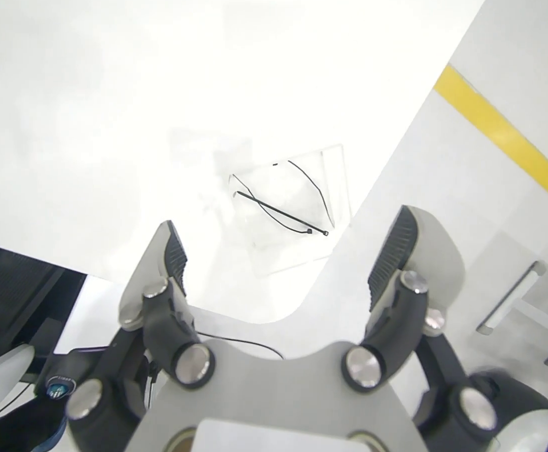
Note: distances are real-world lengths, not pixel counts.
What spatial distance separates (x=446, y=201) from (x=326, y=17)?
1106 millimetres

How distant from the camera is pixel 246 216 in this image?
8.67 inches

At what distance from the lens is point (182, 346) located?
70 mm

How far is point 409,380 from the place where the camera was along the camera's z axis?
1.371 meters

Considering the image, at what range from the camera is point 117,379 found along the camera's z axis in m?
0.072

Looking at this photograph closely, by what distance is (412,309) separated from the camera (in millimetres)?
71

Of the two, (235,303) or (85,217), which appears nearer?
(85,217)

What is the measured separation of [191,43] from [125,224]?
0.537 ft

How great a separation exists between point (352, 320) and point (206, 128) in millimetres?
1229

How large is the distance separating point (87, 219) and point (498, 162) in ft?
4.638

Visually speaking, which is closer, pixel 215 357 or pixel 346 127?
pixel 215 357

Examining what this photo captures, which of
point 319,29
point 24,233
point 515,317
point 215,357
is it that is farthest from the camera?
point 515,317

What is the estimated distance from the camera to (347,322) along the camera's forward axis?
1177 mm

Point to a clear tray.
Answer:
(336,171)

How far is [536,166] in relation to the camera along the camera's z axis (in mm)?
974

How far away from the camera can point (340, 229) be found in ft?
0.783

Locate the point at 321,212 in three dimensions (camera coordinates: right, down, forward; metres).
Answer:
(0.049, -0.015, 0.229)

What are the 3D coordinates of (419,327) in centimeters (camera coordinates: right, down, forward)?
(4.4, 3.0, 6.9)
